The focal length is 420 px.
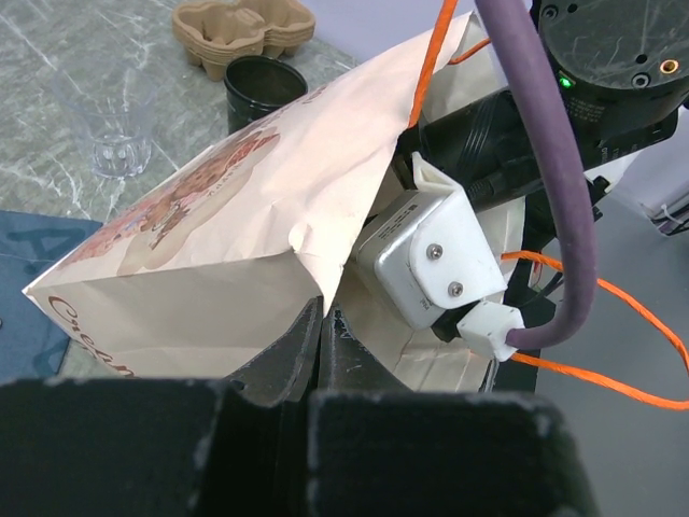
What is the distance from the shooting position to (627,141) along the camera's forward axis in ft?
0.607

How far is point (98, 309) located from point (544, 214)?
0.436m

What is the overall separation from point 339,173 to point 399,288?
0.152 feet

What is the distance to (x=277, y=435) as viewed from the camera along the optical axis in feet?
0.157

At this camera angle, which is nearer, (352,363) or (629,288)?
(352,363)

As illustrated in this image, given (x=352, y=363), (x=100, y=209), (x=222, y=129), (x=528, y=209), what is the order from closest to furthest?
1. (x=352, y=363)
2. (x=100, y=209)
3. (x=528, y=209)
4. (x=222, y=129)

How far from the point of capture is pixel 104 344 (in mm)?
242

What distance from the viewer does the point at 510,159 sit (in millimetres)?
199

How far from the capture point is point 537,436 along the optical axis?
31 mm

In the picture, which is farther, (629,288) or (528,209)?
(629,288)

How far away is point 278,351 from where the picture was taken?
97 mm

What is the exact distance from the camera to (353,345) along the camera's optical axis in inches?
4.02

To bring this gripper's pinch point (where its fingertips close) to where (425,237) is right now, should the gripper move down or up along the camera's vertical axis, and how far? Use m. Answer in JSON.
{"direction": "up", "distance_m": 0.026}

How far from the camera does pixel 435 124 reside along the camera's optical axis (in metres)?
0.213

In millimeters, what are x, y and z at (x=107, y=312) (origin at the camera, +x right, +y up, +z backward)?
(-124, -27, -220)

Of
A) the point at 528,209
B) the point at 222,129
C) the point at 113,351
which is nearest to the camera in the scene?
the point at 113,351

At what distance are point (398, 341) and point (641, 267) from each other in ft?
1.839

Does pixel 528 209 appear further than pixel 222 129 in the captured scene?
No

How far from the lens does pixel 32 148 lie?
430 millimetres

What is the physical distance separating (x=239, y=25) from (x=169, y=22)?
5.09 inches

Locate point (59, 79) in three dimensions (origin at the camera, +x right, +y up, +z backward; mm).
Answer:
(-336, 216, -494)

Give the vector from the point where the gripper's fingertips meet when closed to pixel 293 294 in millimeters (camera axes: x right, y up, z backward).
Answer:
(-12, 6, -3)

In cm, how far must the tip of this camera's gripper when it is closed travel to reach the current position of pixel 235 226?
5.0

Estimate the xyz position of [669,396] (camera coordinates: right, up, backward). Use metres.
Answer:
(0.384, -0.160, -0.491)

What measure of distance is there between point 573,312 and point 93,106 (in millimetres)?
552

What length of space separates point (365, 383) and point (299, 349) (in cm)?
2.5

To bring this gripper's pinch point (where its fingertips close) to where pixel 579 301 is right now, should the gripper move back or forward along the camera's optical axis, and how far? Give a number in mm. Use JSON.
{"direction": "back", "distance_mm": 51}
